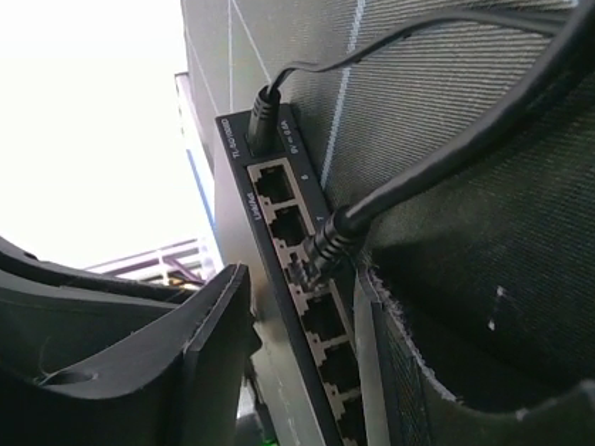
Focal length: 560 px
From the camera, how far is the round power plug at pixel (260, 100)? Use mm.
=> 160 mm.
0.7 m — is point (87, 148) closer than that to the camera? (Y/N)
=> Y
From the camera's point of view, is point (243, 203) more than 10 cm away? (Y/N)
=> Y
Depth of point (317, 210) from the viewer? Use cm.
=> 17 cm or so.
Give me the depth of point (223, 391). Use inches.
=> That's 4 in.
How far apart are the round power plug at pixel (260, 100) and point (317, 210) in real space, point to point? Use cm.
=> Best guess: 4 cm.
